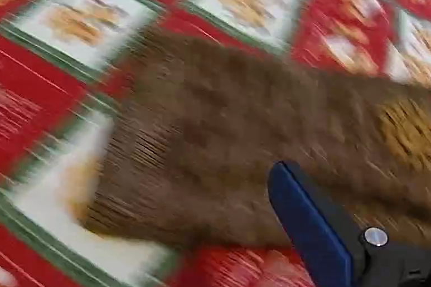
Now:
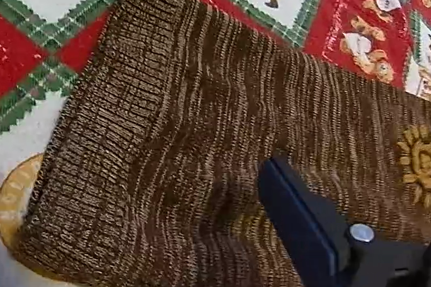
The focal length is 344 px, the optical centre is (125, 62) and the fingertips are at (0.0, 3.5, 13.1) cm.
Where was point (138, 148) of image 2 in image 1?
[163, 143]
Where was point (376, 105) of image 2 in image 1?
[358, 95]
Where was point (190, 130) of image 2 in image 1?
[200, 128]
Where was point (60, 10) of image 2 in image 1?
[97, 58]
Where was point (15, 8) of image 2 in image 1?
[64, 59]
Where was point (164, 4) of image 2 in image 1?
[172, 44]
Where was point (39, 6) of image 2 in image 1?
[82, 56]
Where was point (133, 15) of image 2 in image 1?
[149, 55]
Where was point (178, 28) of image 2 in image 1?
[184, 60]
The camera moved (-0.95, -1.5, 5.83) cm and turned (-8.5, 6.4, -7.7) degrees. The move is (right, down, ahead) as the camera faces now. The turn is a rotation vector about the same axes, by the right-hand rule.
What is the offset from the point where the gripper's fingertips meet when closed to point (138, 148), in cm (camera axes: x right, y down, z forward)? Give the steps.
Match in image 1: (163, 143)
Lens distortion: small
With the camera's turn undone = (163, 143) rotated by (8.5, -6.4, 7.7) degrees = (117, 92)
Parallax in y = 92 - 148 = -56 px
Pixels from centre = 92 - 62 = 30 px
Depth = (focal length * move down - pixels from centre * move ahead) / parallax = (344 * (-1.5) - 30 * 5.83) / (-56) = (-516 - 174.9) / (-56) = -690.9 / (-56) = 12.3 cm
Right of the camera = (x - centre x) * depth / focal length = (138 - 125) * 12.3 / 344 = 0.5 cm
Down from the camera = (y - centre y) * depth / focal length = (148 - 62) * 12.3 / 344 = 3.1 cm
Offset = (right, down, depth) - fingertips = (0.5, 3.1, 12.3) - (0.0, 3.5, 13.1) = (0.5, -0.4, -0.8) cm
Would the fingertips close on that exact spot? yes
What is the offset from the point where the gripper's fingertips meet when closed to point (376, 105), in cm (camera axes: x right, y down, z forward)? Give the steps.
Match in image 1: (358, 95)
Lens distortion: too large to triangulate
Depth by eye ~ 16.0 cm
Right of the camera ~ 14.7 cm
Down from the camera ~ 2.5 cm
Offset = (right, down, depth) - fingertips = (14.7, 2.5, 16.0) - (0.0, 3.5, 13.1) = (14.7, -1.0, 2.9) cm
Would the fingertips close on that exact spot? no
